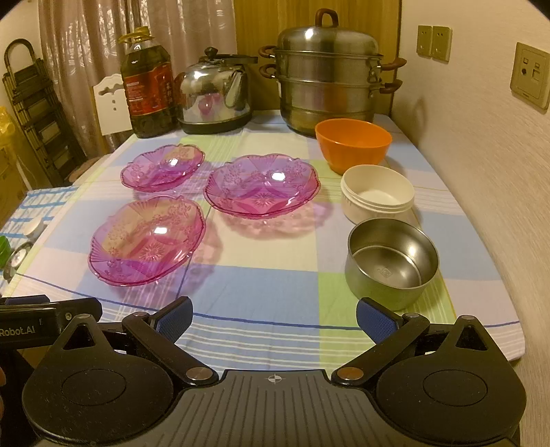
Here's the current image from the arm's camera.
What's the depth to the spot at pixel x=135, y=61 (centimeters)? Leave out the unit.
51.5
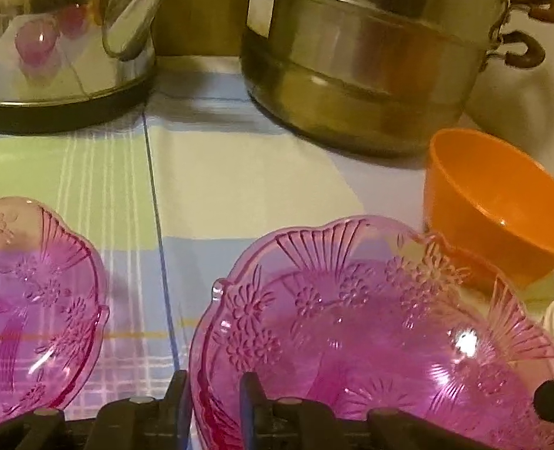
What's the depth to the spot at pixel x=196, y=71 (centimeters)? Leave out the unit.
51.6
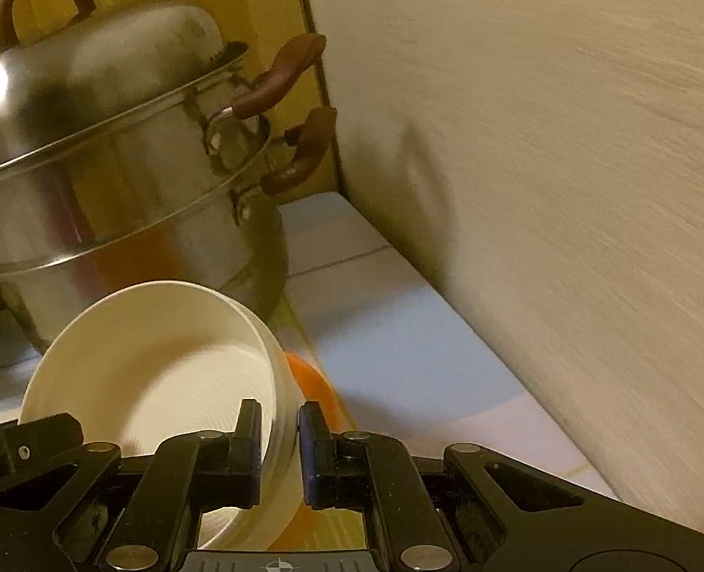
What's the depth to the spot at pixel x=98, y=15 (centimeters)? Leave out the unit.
25.4
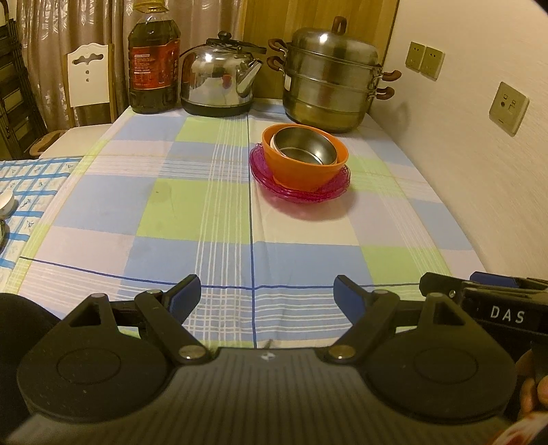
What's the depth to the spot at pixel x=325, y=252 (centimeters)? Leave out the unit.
37.5
